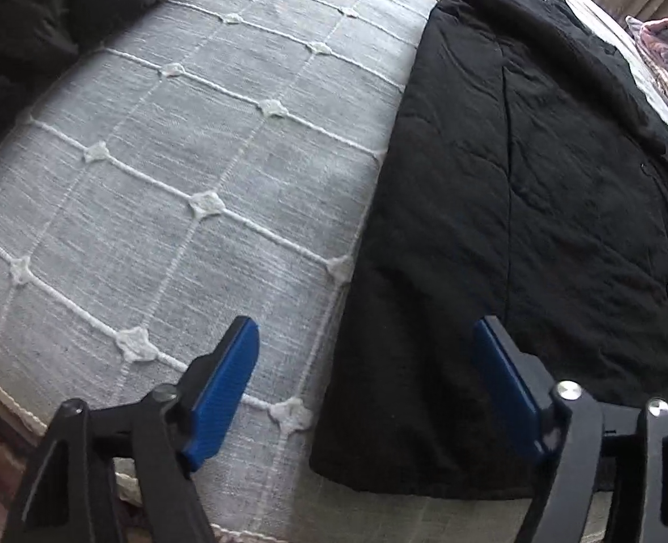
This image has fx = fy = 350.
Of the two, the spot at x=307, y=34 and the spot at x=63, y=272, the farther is the spot at x=307, y=34.
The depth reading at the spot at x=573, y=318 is 6.3 inches.
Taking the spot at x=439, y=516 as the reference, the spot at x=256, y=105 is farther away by 1.9 inches.
